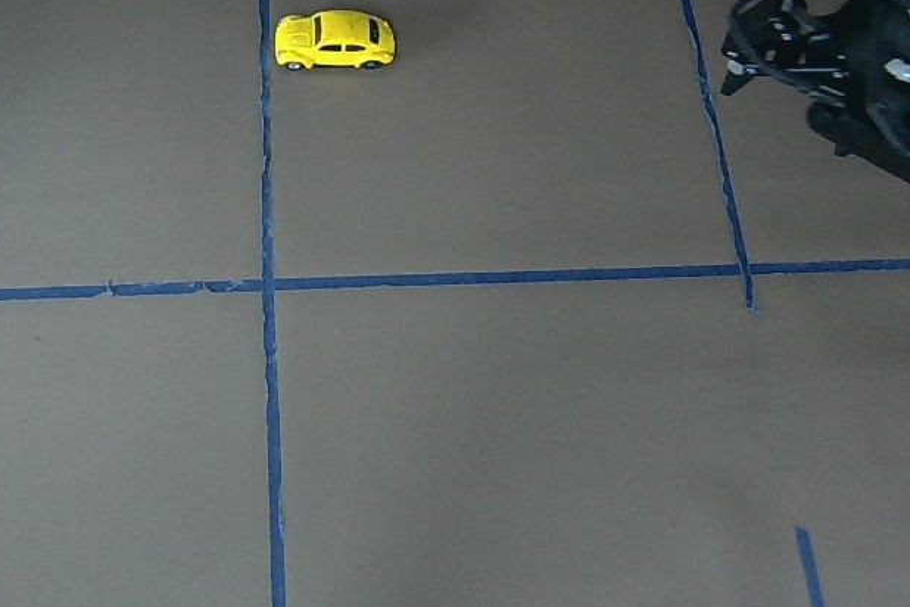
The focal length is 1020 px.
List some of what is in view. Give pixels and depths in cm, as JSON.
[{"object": "yellow beetle toy car", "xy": [318, 39], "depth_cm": 89.6}]
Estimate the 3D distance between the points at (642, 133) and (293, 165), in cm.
31.3
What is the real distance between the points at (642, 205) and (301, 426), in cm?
34.9
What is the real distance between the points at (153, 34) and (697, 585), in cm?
63.1
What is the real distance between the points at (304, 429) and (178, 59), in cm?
34.7
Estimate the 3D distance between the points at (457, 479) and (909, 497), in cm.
35.1
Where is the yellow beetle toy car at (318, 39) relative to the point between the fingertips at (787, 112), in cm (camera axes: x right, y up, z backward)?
-33.9, 7.3, -16.8
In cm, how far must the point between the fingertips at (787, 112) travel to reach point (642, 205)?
17.7
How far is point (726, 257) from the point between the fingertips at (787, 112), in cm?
17.7
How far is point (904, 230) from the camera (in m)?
0.881
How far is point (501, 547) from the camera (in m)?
0.757
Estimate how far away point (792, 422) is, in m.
0.807
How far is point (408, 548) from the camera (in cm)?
75.6
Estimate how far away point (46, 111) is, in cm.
88.6
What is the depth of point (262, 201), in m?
0.862
